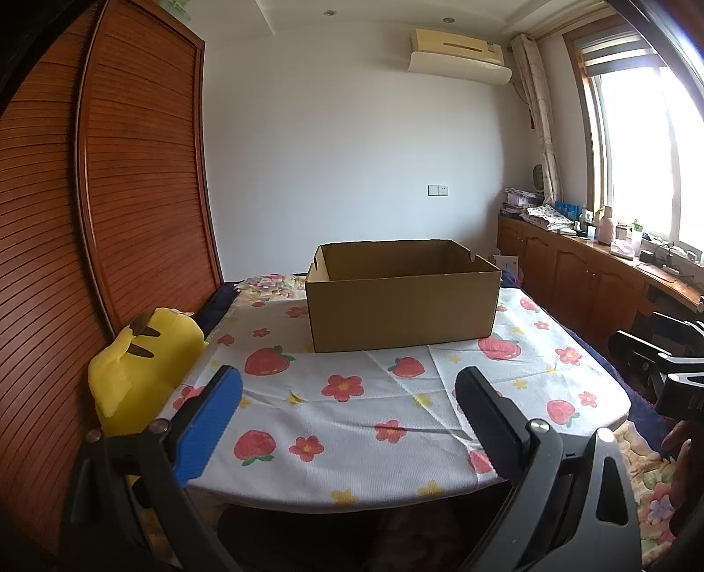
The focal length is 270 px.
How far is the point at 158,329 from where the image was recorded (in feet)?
1.79

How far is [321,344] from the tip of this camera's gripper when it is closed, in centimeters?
29.0

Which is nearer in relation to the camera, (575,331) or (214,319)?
(214,319)

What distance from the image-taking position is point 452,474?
20.5cm

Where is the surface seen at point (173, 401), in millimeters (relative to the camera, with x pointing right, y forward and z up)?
(-251, 299, -156)

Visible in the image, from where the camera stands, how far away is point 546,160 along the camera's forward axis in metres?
1.48

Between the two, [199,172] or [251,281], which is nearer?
[199,172]

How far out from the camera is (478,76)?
58.19 inches

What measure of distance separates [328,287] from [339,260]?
232 mm

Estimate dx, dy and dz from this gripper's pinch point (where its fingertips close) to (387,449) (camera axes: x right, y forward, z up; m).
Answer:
(0.039, 0.115, -0.131)

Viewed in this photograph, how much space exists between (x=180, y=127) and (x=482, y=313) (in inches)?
48.23

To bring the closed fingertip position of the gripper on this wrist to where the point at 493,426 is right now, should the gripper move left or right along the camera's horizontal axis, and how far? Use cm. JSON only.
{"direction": "right", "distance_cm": 4.9}

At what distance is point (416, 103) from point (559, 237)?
145.5 cm

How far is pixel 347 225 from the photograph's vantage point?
2.12 m

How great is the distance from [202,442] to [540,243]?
6.681 feet

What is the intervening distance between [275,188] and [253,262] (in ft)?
2.17

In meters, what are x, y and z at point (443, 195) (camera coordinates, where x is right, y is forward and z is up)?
(0.756, 2.010, 0.778)

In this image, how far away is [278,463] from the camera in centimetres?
23.0

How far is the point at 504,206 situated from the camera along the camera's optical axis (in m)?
1.99

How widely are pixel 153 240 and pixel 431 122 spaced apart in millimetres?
2038

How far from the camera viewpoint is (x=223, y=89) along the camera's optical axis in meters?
1.60

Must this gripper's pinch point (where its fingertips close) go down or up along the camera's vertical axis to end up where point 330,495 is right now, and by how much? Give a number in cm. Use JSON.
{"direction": "down", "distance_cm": 15.3}

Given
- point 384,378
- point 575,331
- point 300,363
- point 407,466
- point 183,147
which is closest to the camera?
point 407,466

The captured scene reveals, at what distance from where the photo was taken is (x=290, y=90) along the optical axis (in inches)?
65.29

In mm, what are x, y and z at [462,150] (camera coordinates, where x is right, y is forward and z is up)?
(917, 1855, 1144)

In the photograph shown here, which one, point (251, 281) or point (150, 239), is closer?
point (150, 239)

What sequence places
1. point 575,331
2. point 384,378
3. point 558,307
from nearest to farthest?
1. point 384,378
2. point 575,331
3. point 558,307
